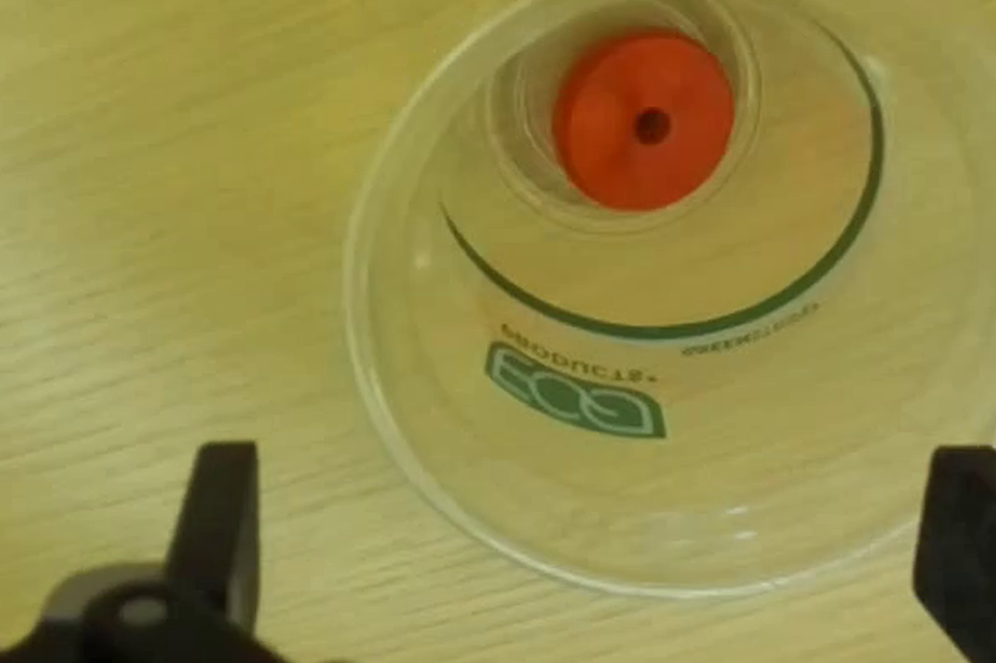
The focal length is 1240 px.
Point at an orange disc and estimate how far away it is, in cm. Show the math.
Position in the image: (645, 95)
Edge pixels: (553, 120), (733, 120)
Span in pixels = 733 - 553 = 180 px
Physical span ~ 3.5 cm
Depth = focal length * physical span / span in pixels = 1240 * 3.5 / 180 = 24.1 cm
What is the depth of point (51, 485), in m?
0.315
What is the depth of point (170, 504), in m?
0.315
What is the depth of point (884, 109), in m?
0.259
